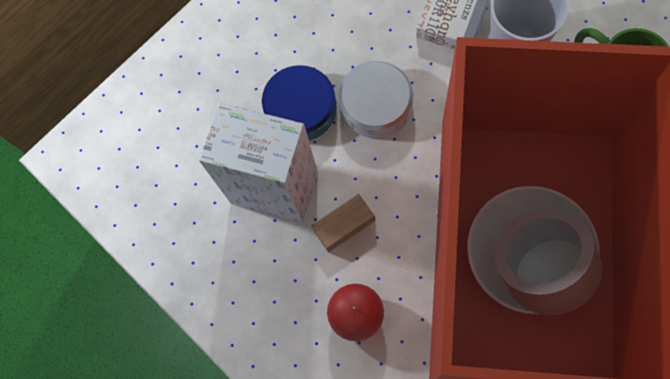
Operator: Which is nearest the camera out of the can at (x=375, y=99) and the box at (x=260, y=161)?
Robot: the box
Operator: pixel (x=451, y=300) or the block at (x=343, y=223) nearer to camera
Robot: pixel (x=451, y=300)
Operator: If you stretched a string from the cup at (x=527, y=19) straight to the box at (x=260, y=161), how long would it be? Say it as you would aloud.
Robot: three hundred eighty-five millimetres
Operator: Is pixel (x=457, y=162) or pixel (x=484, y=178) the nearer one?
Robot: pixel (x=457, y=162)
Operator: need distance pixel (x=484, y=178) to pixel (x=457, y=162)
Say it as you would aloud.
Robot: two hundred twenty-eight millimetres
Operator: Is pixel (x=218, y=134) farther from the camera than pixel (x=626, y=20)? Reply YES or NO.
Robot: NO
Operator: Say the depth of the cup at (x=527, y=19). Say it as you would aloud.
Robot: nine hundred sixty millimetres
